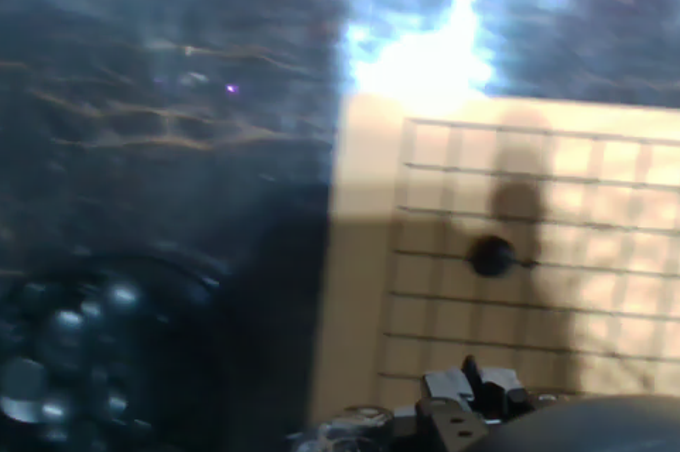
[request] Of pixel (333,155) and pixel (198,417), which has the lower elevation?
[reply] pixel (333,155)
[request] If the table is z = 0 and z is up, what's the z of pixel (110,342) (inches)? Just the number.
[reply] 1.8
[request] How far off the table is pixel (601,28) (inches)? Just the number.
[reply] 0.0
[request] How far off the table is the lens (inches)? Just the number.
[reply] 12.9
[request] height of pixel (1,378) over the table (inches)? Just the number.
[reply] 1.9
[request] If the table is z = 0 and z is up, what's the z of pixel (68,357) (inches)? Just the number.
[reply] 1.8
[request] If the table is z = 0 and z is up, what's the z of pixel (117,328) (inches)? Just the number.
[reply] 1.8
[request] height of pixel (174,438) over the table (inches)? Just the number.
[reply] 1.7
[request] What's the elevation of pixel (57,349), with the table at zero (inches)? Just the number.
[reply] 1.9
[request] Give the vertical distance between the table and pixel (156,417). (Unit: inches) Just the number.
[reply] 1.7
